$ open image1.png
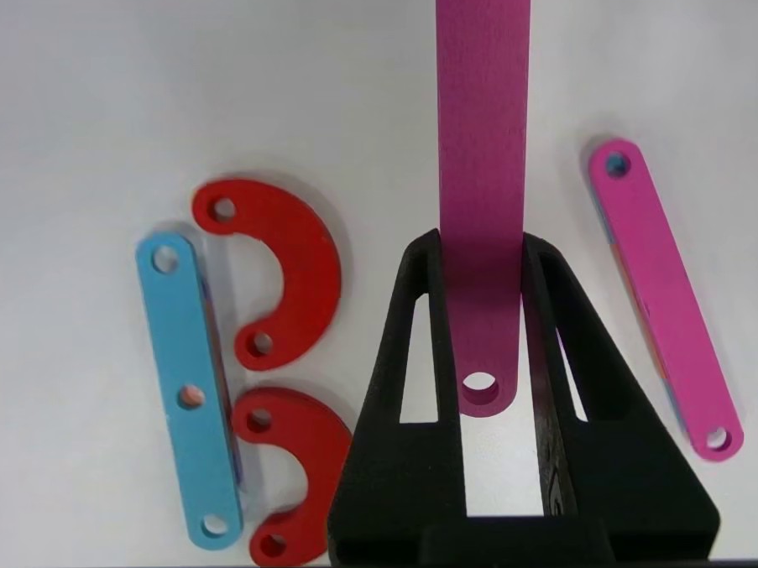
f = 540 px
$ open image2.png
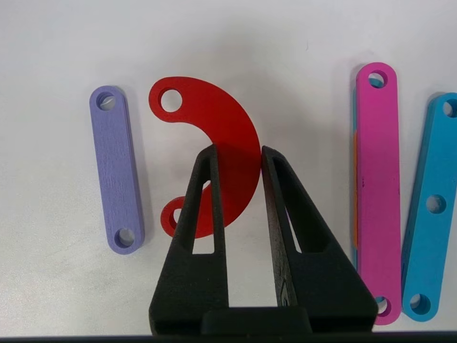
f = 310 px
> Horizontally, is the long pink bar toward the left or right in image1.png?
right
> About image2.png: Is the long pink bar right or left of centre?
right
